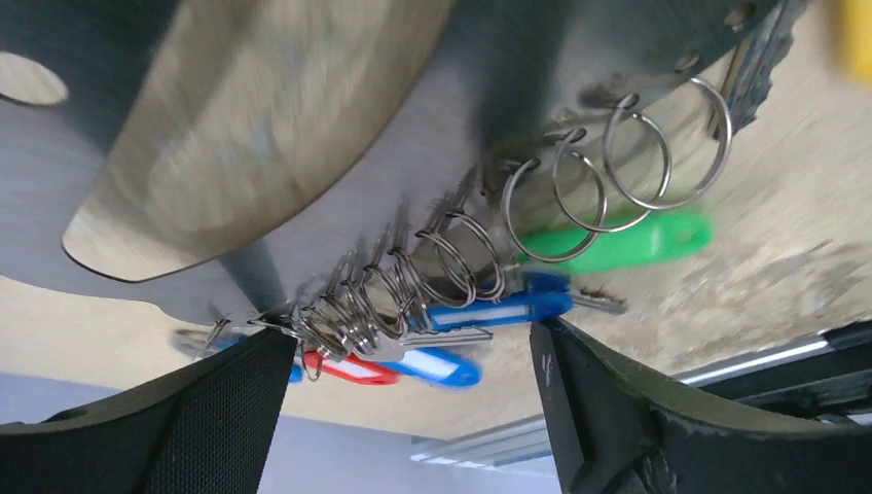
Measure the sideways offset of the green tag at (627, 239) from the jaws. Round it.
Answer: For the green tag at (627, 239): 5 centimeters to the right.
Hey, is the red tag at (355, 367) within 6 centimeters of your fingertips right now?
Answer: yes
